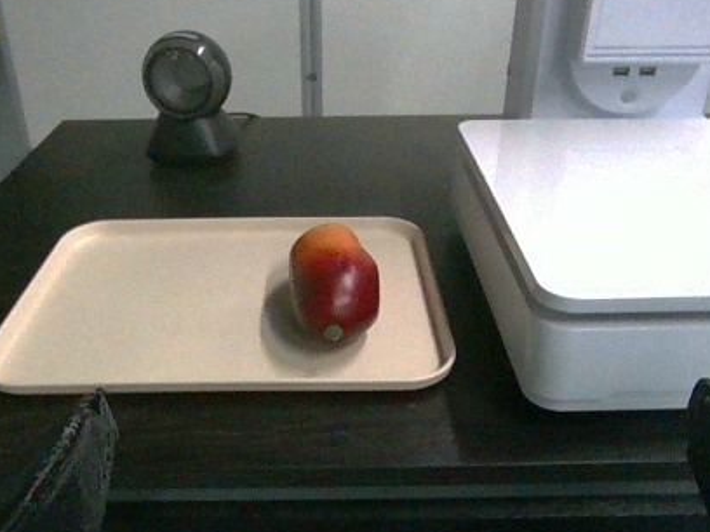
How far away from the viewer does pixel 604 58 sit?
2.008ft

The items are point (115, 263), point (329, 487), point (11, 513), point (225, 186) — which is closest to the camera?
point (11, 513)

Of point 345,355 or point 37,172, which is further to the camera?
point 37,172

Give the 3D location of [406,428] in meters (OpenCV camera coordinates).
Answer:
(0.029, 0.093, 0.401)

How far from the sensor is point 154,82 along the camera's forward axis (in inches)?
28.35

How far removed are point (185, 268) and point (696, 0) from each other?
0.48 metres

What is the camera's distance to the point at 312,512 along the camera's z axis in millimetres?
380

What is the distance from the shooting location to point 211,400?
1.375ft

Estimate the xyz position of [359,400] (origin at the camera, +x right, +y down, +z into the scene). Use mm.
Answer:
(2, 81, 420)

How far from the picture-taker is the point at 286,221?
1.972ft

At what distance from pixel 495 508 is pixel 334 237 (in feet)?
0.65

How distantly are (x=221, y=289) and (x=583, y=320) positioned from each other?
268mm

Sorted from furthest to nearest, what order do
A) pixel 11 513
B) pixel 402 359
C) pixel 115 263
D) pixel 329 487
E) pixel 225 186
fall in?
pixel 225 186 → pixel 115 263 → pixel 402 359 → pixel 329 487 → pixel 11 513

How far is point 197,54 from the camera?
70.0cm

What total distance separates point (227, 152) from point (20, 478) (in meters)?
0.69

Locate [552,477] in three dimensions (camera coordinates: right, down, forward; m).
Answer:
(0.106, 0.114, 0.380)

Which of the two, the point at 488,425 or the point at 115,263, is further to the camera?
the point at 115,263

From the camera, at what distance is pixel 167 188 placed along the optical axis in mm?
687

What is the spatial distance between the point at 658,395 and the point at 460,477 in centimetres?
11.6

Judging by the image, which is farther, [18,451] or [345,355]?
[345,355]

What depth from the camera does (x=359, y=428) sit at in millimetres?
401

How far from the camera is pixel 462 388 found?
0.43 metres

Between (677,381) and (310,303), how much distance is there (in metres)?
0.21
